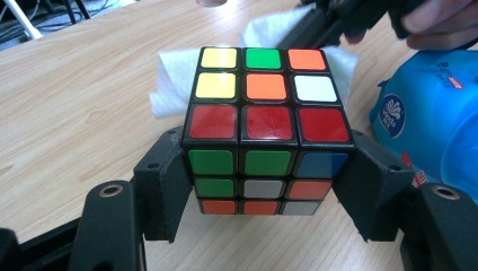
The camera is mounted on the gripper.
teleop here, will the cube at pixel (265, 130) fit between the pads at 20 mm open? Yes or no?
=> no
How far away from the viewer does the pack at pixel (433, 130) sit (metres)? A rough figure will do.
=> 0.14 m
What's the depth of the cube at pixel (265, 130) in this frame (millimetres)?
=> 75 mm
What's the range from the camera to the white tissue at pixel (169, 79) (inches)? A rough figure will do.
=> 6 in
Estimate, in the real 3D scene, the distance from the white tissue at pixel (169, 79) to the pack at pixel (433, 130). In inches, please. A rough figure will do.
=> 6 in
